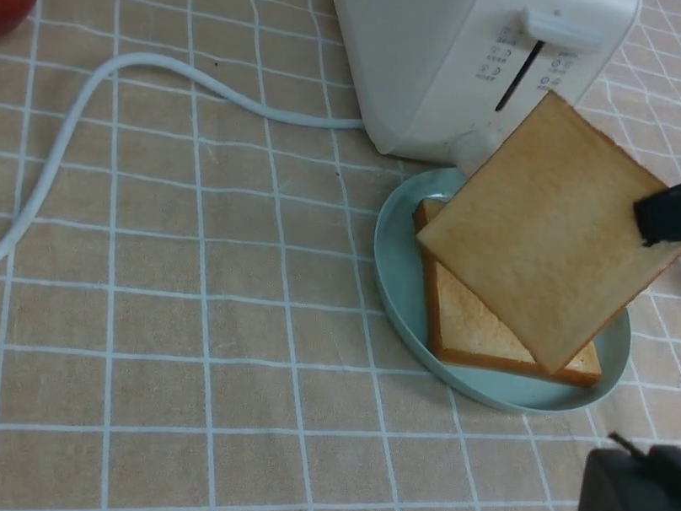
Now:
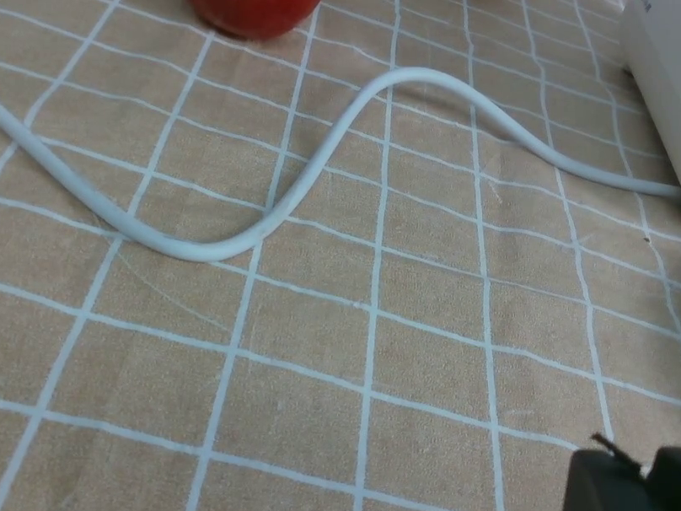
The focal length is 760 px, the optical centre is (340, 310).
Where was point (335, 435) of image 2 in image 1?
[87, 392]
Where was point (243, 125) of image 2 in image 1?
out of view
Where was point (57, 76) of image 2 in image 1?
out of view
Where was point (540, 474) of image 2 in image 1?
[238, 386]
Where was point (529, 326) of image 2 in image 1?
[235, 273]
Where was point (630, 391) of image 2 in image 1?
[309, 309]
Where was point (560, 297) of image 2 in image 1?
[260, 242]
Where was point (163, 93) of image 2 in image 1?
out of view
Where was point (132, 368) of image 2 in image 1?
out of view
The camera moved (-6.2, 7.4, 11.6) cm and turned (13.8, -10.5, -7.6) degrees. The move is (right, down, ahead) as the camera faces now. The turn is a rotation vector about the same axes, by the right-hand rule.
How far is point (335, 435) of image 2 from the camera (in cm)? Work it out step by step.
In image 1: (87, 392)
Lens distortion: small
With the camera's turn undone = (87, 392) rotated by (-13.8, 10.5, 7.6) degrees = (205, 551)
Parallax in x = 205 - 335 = -130 px
Pixels from centre = 205 - 340 = -135 px
Depth = (focal length * move right - pixels from centre * move ahead) / parallax = (760 * (-6.2) - (-135) * 11.6) / (-130) = (-4712 - (-1566)) / (-130) = -3146 / (-130) = 24.2 cm
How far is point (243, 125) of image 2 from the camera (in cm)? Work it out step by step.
In image 1: out of view, so can't triangulate
Depth ~ 33.8 cm
